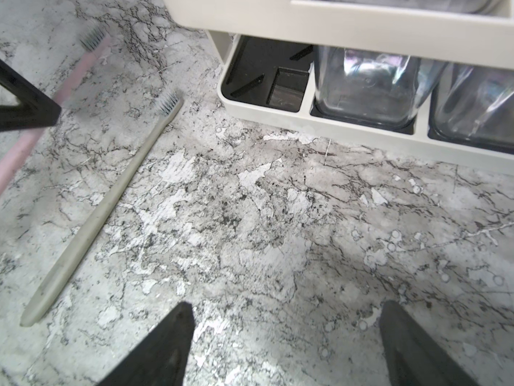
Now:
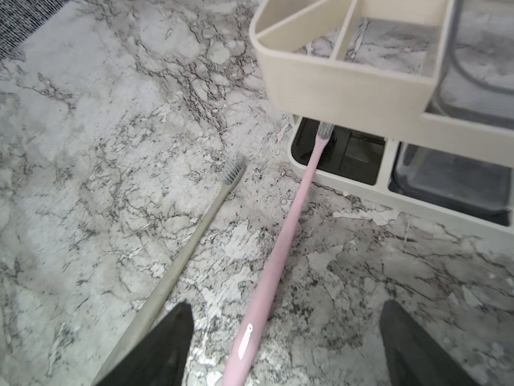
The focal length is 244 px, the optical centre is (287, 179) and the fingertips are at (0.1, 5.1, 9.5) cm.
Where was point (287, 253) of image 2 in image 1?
[220, 174]
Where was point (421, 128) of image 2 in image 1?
[293, 17]
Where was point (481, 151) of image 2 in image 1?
[348, 34]
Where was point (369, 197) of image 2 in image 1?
[293, 123]
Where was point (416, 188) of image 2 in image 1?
[335, 111]
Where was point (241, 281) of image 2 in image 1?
[177, 201]
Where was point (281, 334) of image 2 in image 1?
[211, 243]
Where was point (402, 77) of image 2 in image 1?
out of view
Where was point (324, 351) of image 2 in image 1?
[249, 252]
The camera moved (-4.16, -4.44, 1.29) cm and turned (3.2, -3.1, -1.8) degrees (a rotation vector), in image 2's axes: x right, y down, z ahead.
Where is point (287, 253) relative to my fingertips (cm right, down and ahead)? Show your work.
Same point in image 1: (220, 174)
Lens distortion: small, but non-square pixels can throw off triangulation
Estimated depth ≈ 17.0 cm
Right of the camera ≈ 0.0 cm
Down from the camera ≈ 4.8 cm
Offset = (right, down, depth) - fingertips = (0.0, 4.8, 17.0) - (0.1, 5.1, 9.5) = (-0.1, -0.3, 7.5) cm
Would closing now pinch that exact spot? no
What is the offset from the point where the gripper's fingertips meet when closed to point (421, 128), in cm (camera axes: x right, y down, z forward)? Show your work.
Same point in image 1: (293, 17)
Lens distortion: small
Corrected for the turn = (293, 17) rotated by (-3.2, 3.1, 1.8) degrees = (311, 36)
Disparity in x = 311 - 421 = -110 px
Pixels from centre = 311 - 287 = 24 px
Depth = (focal length × move right - pixels from centre × move ahead) / disparity = (244 × (-4.16) - 24 × 1.29) / (-110) = (-1015.04 - 30.96) / (-110) = -1046 / (-110) = 9.5 cm
Right of the camera = (x - centre x) × depth / focal length = (421 - 287) × 9.5 / 244 = 5.2 cm
Down from the camera = (y - centre y) × depth / focal length = (128 - 179) × 9.5 / 244 = -2.0 cm
Offset = (right, down, depth) - fingertips = (5.2, -2.0, 9.5) - (0.1, 5.1, 9.5) = (5.1, -7.1, 0.0) cm
Would closing now pinch that exact spot? no
